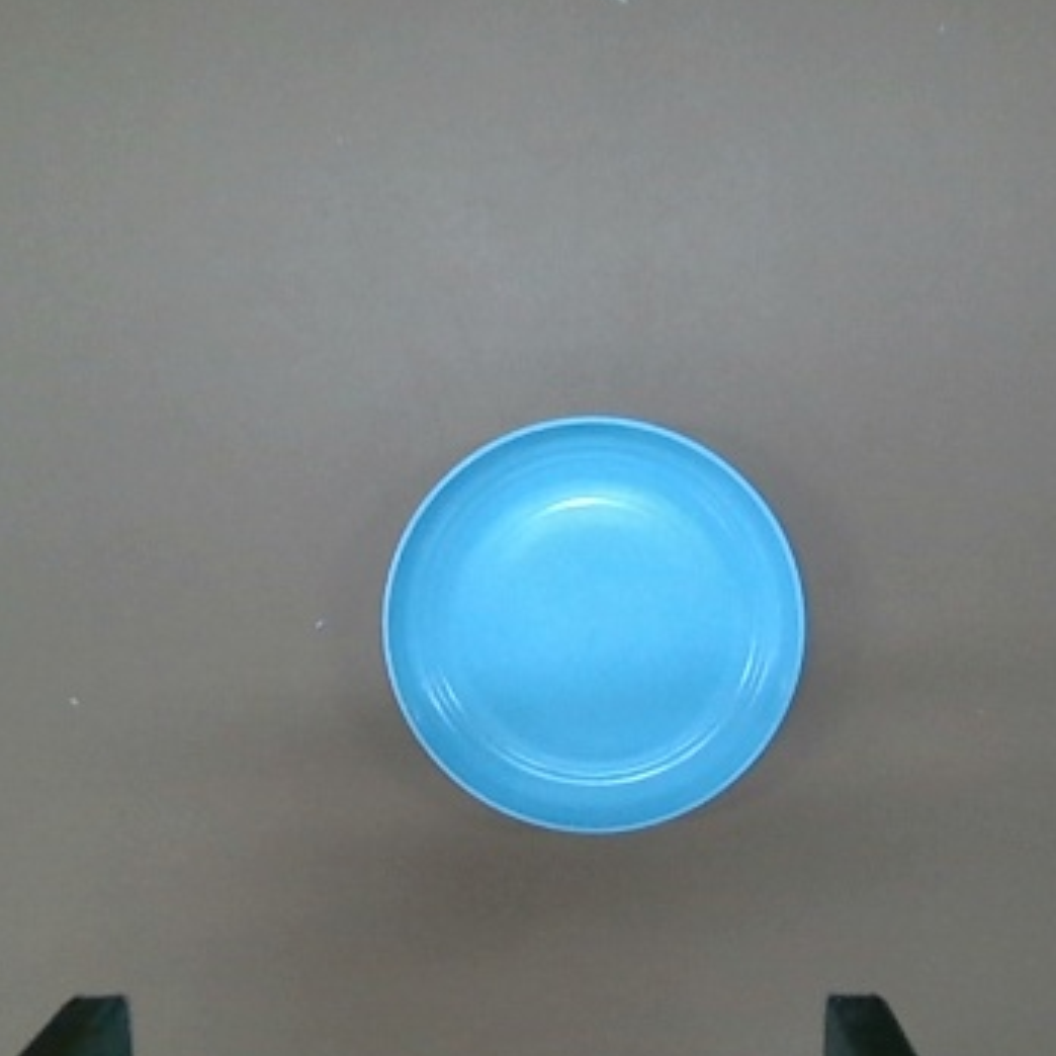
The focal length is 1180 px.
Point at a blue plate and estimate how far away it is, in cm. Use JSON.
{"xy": [590, 593], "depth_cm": 56.7}
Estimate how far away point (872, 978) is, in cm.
59.4
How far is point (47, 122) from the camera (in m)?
0.551
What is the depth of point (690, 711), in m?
0.570
